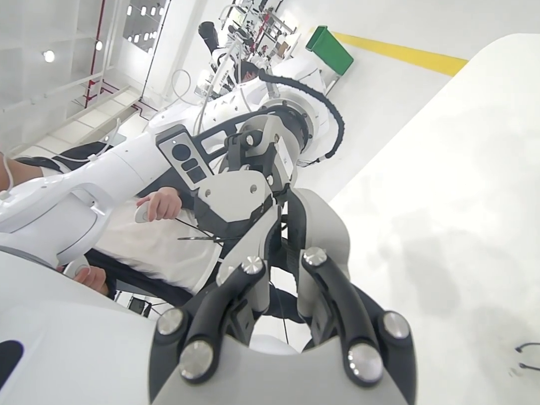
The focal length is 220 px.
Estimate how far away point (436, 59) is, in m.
1.481
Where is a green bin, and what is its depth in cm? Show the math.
Position in the image: (322, 44)
Edges: (313, 34), (350, 65)
Size in pixels = √((350 - 313)² + (65 - 34)²) = 48 px
True size ≈ 50.4 cm
Depth = focal length × true size / size in pixels = 220 × 50.4 / 48 = 231.0 cm
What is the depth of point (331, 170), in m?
1.998
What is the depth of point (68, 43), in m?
5.477
